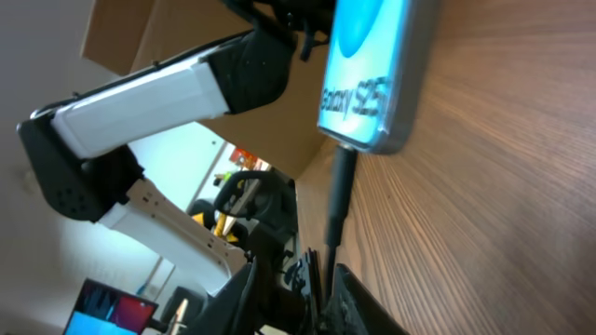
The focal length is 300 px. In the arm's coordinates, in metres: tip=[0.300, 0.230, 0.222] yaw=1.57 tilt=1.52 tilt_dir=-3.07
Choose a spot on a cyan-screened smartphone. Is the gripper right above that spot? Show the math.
Cyan-screened smartphone: at (379, 46)
Spot straight below the gripper: below the image
Offset right in the image ≈ 0.067 m
Offset up in the image ≈ 0.008 m
Image right, in the arm's axes = (cos(yaw), sin(yaw)) = (cos(1.57), sin(1.57)) = (0.001, 1.000)
Image up, in the arm's axes = (-sin(yaw), cos(yaw)) = (-1.000, 0.001)
Move = offset right × image right + offset up × image up = 0.067 × (0.001, 1.000) + 0.008 × (-1.000, 0.001) = (-0.008, 0.067) m
New position = tip + move = (0.300, 0.230) + (-0.008, 0.067) = (0.292, 0.297) m
Distance to move = √((-0.008)² + 0.067²) = 0.067 m
Lined up (within 0.02 m)? 0.067 ≥ 0.02, so no
